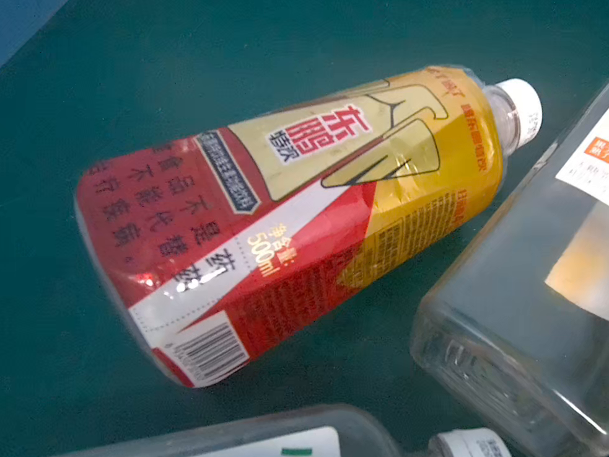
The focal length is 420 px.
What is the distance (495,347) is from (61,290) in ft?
0.567

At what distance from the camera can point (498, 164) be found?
6.10 inches

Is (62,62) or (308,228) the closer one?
(308,228)

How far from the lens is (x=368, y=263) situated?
149mm

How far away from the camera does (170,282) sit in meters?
0.121

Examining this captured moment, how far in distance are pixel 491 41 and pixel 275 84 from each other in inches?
5.84

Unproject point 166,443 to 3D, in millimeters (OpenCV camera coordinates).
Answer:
(-34, 54, 121)

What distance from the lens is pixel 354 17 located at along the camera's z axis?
11.48 inches

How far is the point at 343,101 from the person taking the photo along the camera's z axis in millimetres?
155

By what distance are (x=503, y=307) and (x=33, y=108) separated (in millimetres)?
259

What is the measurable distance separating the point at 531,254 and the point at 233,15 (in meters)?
0.253

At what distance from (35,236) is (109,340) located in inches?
2.50

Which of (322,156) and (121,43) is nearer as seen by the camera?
(322,156)

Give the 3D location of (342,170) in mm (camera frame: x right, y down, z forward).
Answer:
(14, -17, 138)

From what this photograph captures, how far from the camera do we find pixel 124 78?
272mm

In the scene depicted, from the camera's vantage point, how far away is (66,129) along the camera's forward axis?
252 millimetres

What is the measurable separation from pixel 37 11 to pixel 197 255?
0.295 meters

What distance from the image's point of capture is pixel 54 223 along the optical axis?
0.217 meters

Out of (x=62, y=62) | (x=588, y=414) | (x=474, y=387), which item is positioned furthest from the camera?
(x=62, y=62)

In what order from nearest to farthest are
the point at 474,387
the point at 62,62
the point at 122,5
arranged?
the point at 474,387
the point at 62,62
the point at 122,5

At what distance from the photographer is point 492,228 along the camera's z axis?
0.137 meters

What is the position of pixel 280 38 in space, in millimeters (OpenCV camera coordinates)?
(-11, -113, 284)

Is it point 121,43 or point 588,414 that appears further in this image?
point 121,43
